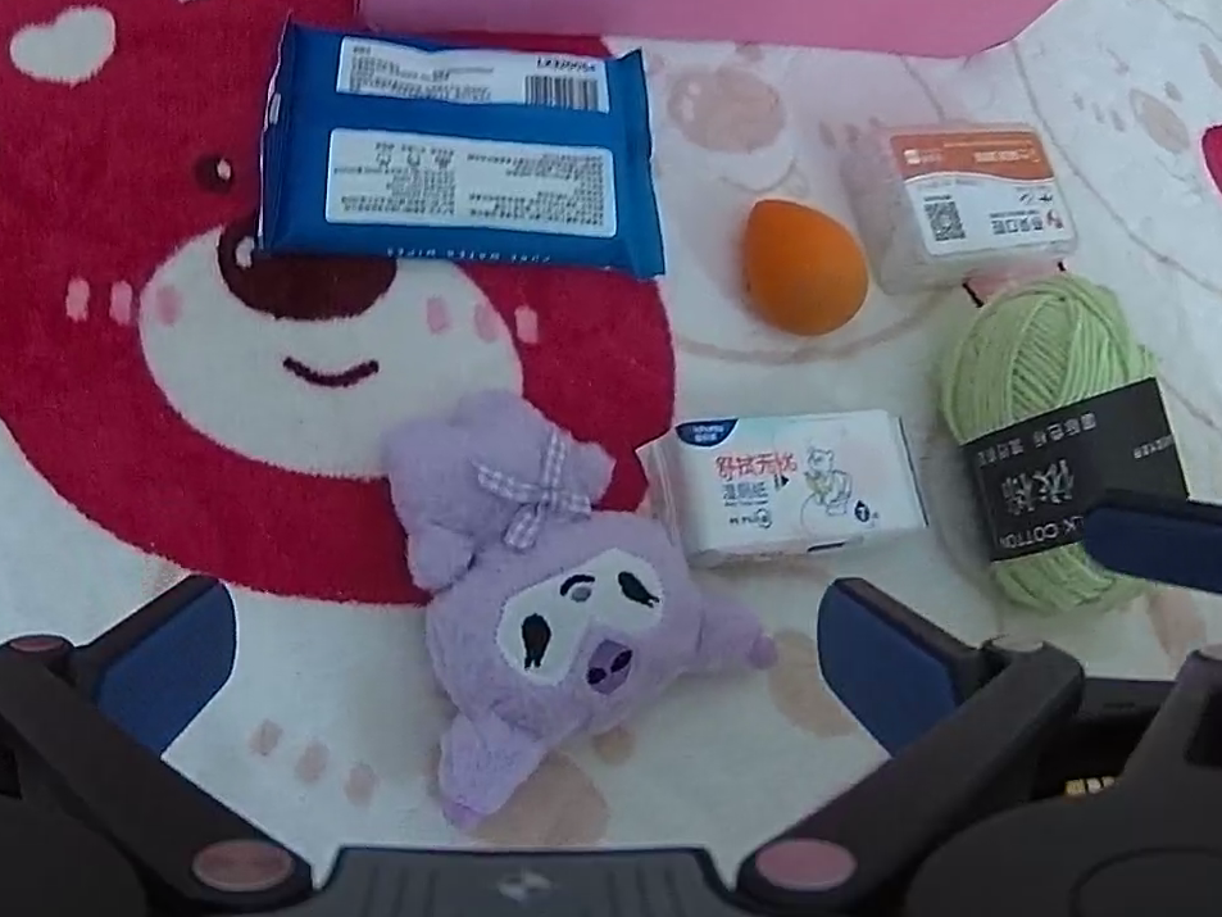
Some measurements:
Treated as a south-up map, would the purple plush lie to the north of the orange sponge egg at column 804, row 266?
Yes

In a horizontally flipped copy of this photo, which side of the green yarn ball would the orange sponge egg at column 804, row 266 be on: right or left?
Right

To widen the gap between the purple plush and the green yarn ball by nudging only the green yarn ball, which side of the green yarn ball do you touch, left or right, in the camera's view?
Left

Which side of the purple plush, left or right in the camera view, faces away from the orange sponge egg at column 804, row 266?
Left

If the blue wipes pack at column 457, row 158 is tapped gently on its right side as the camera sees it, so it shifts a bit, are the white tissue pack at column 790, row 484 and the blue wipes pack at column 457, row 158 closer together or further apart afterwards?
Further apart

